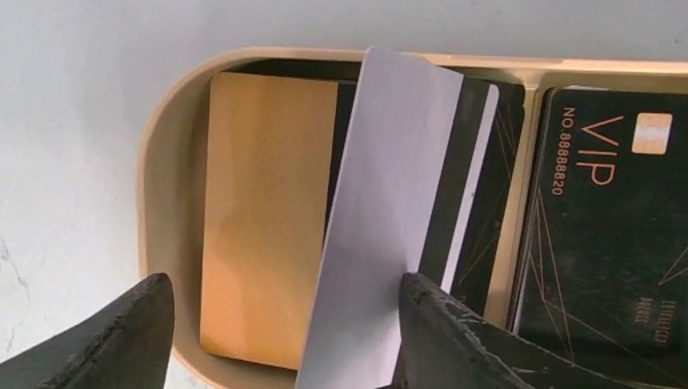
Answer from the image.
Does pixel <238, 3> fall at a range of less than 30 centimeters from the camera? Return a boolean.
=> true
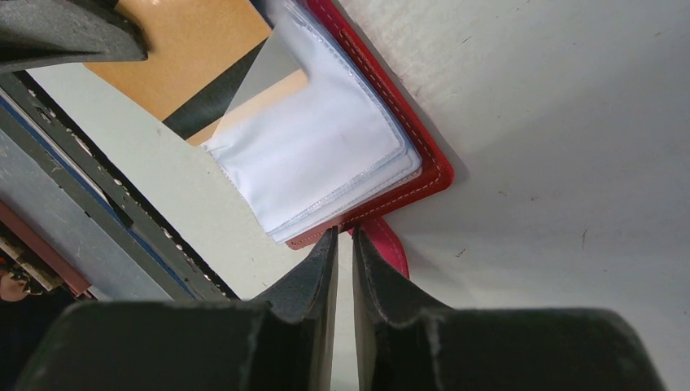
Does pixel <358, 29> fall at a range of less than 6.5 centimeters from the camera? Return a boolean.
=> false
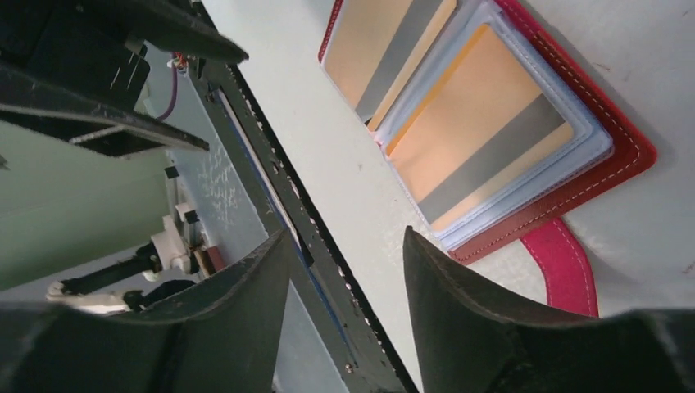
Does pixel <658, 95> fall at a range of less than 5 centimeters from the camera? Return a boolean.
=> false
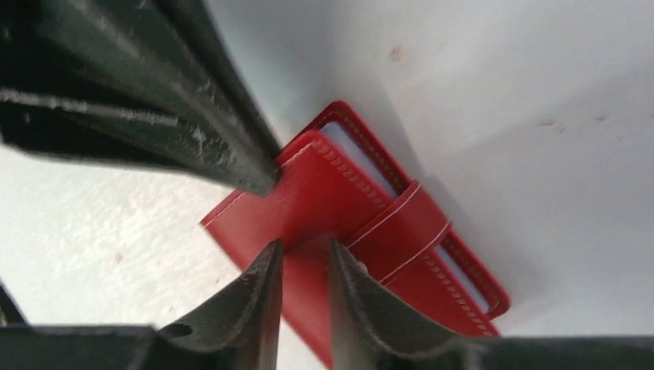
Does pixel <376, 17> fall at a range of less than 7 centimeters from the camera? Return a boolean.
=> false
